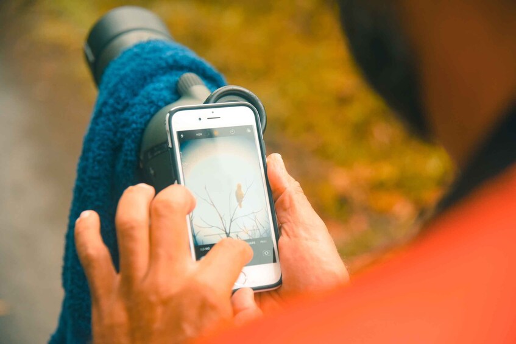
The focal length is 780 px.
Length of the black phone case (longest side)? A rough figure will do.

Approximately 139 mm

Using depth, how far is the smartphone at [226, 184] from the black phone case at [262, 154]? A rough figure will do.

Approximately 34 mm

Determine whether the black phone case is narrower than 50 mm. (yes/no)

No

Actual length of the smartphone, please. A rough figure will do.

Approximately 135 mm

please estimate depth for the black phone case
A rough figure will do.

Approximately 556 mm

